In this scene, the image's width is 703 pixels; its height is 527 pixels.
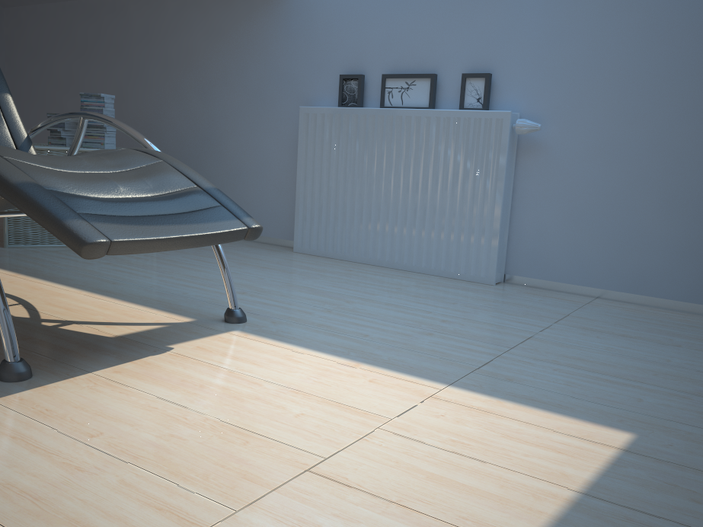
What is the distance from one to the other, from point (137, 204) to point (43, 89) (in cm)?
387

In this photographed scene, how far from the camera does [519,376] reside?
6.09 ft

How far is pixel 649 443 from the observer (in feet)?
4.78

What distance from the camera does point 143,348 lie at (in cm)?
192

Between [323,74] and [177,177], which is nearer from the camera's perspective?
[177,177]

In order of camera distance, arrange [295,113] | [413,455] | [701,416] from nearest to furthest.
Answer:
[413,455] < [701,416] < [295,113]

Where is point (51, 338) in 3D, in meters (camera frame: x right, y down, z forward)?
(-0.87, 0.22, 1.96)

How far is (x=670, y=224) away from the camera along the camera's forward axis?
9.22ft

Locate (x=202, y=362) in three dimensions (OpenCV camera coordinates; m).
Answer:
(-0.40, 0.27, 1.83)

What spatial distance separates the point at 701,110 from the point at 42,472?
2658 mm

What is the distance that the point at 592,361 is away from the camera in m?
2.04

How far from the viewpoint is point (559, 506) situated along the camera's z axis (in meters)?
1.17

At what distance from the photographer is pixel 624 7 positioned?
9.26 ft

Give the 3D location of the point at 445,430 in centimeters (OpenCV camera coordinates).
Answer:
(21, 36, 146)

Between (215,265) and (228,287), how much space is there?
104 centimetres

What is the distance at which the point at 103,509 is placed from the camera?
1.08 meters

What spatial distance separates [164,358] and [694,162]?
221 cm

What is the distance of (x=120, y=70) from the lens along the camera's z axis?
4615 mm

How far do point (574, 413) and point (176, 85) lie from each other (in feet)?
11.6

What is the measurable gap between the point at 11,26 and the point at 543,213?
4.42 meters

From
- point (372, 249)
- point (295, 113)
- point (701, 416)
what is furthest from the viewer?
point (295, 113)

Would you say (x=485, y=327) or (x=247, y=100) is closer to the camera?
(x=485, y=327)

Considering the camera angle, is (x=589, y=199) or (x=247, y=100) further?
(x=247, y=100)
